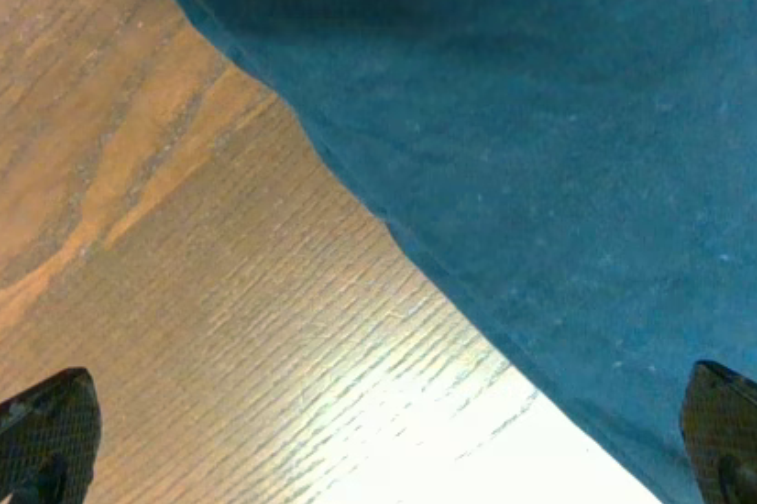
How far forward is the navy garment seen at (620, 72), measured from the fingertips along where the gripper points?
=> About 0.150m.
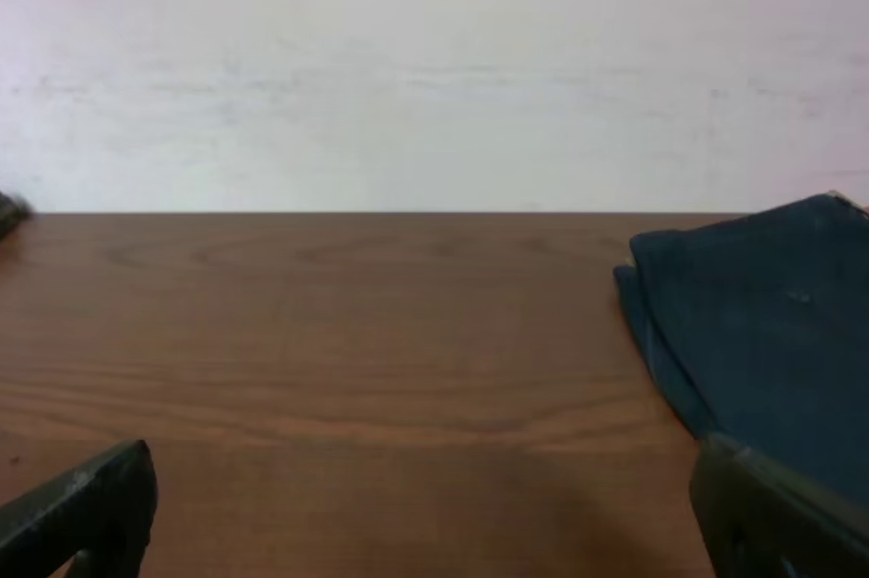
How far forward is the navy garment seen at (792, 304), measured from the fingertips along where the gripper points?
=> About 0.275m.
